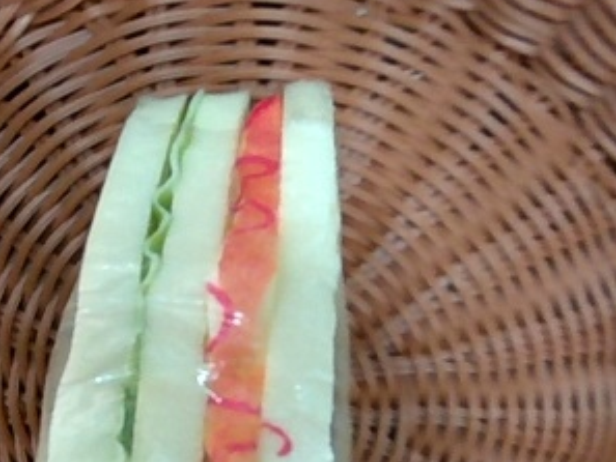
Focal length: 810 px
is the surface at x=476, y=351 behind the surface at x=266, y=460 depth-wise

Yep

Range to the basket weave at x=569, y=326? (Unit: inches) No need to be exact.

About 8 inches

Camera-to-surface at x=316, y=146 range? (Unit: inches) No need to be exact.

About 7 inches

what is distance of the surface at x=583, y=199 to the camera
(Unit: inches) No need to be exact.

About 8 inches

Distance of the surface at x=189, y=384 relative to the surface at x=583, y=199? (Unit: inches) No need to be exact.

About 5 inches

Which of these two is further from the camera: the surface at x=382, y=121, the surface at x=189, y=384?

The surface at x=382, y=121

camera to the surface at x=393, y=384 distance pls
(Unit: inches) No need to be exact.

About 9 inches

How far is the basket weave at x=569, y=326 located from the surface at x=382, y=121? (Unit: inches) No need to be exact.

About 3 inches

